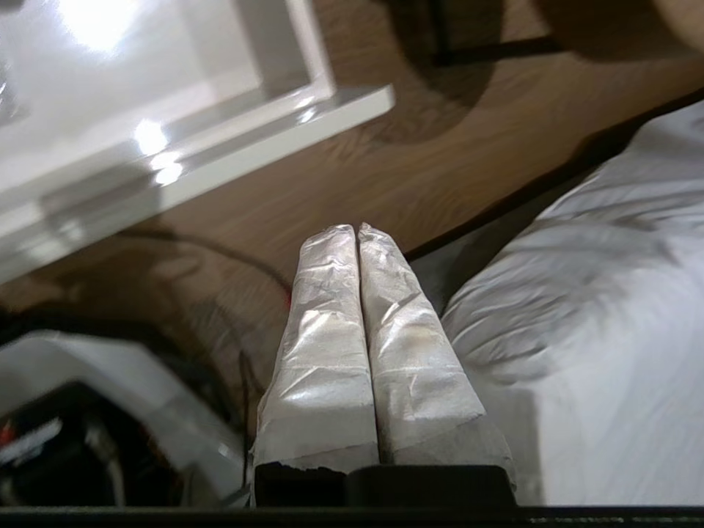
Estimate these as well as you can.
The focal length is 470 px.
> closer to camera: the spot at pixel (430, 56) or the spot at pixel (534, 119)?
Looks like the spot at pixel (430, 56).
> Quick one: depth of the spot at pixel (251, 287)?
1.01 m from the camera.
> So how far away from us is the spot at pixel (485, 171) in this picture?
It's roughly 1.23 m from the lens.
> Distance, the spot at pixel (539, 72) to the spot at pixel (521, 140)?
The distance is about 0.17 m.
> How far is the spot at pixel (184, 226) from me, looking through this camera?
0.91 m or so.
> what depth is the spot at pixel (521, 140) at
The depth is 1.27 m.
